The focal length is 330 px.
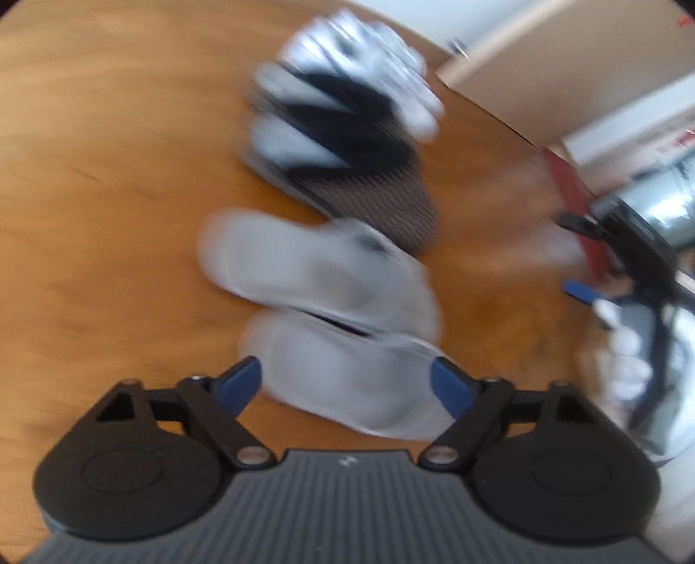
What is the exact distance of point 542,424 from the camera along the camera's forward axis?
67mm

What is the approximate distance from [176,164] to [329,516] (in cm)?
28.4

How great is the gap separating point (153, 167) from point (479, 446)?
0.953ft

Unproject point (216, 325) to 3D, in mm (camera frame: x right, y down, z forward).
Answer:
(-102, 29, 225)

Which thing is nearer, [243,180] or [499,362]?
[243,180]

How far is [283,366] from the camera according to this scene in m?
0.244

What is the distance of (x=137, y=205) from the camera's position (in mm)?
207

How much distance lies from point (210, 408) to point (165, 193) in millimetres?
218

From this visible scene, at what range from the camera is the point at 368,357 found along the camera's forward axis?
29.2cm

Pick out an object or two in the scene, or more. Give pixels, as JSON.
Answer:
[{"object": "red mat", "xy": [574, 191]}]

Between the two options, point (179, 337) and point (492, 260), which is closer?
point (179, 337)

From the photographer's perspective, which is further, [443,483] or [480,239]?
[480,239]

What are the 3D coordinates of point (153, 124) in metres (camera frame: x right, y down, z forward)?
(-0.185, -0.151, 0.226)

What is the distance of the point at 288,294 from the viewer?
0.261 metres

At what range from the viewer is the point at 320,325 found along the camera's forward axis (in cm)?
27.3

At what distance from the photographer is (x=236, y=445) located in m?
0.063

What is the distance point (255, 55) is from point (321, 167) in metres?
0.214

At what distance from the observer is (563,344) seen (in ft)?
2.097
